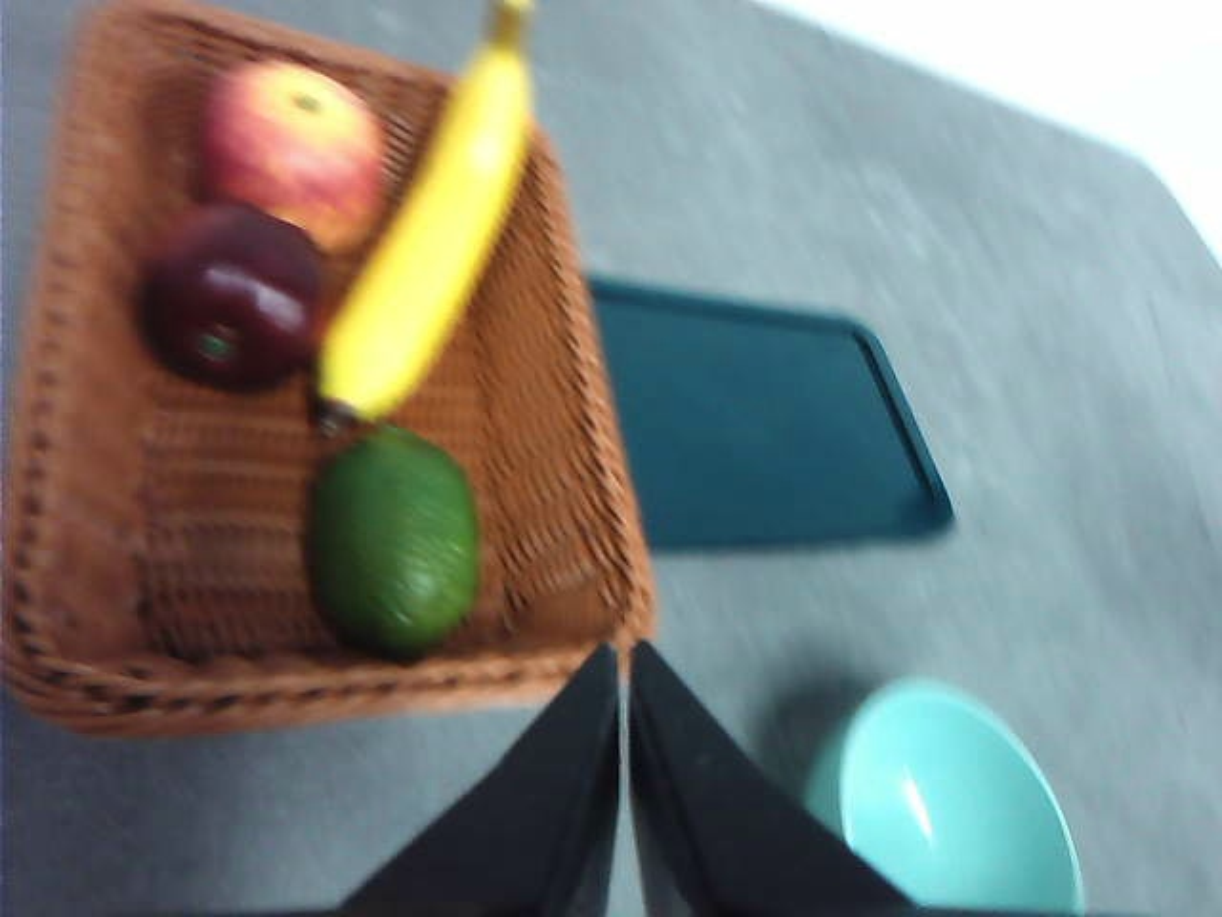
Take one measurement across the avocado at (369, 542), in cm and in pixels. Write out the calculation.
Real size ≈ 5.6 cm
Endpoints: (308, 542), (478, 542)
Size in the image = 478 − 308 = 170 px
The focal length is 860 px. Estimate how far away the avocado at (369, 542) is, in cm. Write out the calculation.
Depth = focal length × real size / size in the image = 860 × 5.6 / 170 = 28.3 cm
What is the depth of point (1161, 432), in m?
0.71
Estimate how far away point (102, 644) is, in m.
0.25
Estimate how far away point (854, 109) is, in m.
0.74
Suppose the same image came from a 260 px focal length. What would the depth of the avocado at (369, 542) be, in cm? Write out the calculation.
Depth = focal length × real size / size in the image = 260 × 5.6 / 170 = 8.6 cm
